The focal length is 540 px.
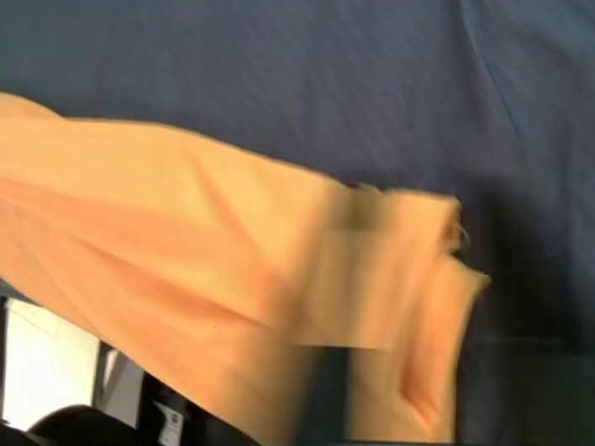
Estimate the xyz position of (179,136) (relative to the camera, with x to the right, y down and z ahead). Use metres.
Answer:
(-0.049, -0.037, 0.240)

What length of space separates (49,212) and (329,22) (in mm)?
159

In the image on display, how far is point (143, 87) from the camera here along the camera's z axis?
0.31m

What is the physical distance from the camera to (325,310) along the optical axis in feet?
0.64

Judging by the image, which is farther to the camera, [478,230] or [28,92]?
[28,92]

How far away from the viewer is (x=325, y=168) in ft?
0.80

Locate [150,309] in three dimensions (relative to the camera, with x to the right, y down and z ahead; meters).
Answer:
(-0.068, 0.041, 0.275)

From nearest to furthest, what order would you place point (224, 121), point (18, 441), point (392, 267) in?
point (392, 267), point (224, 121), point (18, 441)

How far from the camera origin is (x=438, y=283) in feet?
0.62

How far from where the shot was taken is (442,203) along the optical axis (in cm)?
19.6

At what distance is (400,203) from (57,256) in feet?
0.69

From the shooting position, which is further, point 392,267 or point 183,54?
point 183,54

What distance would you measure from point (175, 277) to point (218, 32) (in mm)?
124

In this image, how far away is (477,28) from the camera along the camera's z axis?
0.20 metres

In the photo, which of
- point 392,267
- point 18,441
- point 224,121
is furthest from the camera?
point 18,441

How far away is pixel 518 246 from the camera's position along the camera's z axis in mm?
194

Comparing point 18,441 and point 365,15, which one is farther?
point 18,441

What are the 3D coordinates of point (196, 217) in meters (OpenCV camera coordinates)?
(-0.039, -0.002, 0.225)

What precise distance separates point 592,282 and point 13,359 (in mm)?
1685

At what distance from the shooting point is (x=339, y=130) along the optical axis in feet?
0.78

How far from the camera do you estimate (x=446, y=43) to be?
0.20m

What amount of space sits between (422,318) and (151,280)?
0.13m

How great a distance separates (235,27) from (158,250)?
0.378 feet
